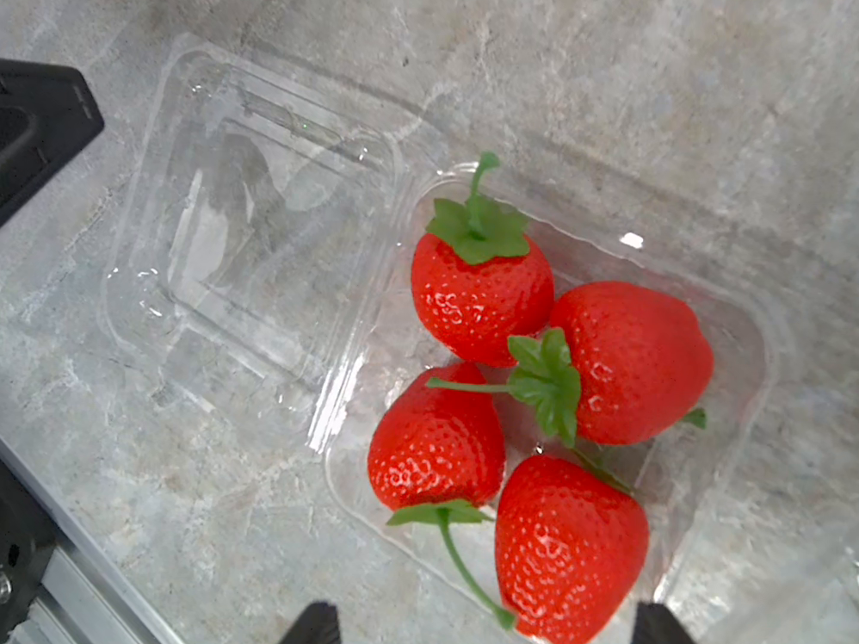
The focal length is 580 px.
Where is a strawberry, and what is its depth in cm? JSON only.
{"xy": [484, 284], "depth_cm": 14.7}
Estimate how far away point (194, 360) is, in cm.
22.5
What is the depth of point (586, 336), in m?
0.137
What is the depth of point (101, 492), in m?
0.246
